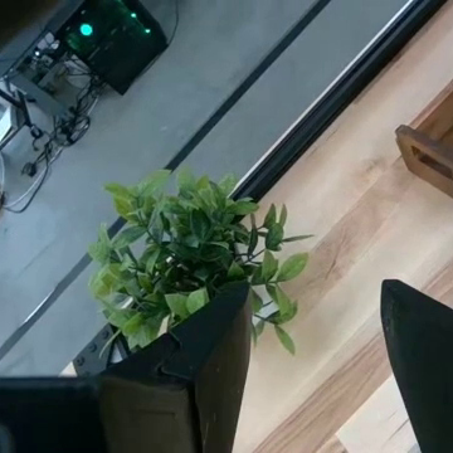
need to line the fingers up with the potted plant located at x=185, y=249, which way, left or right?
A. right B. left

B.

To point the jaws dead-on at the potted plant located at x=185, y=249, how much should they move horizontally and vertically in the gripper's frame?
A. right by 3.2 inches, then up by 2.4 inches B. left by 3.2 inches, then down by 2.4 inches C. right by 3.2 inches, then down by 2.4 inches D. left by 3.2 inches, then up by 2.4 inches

B.

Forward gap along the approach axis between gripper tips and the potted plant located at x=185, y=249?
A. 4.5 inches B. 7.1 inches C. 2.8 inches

B.

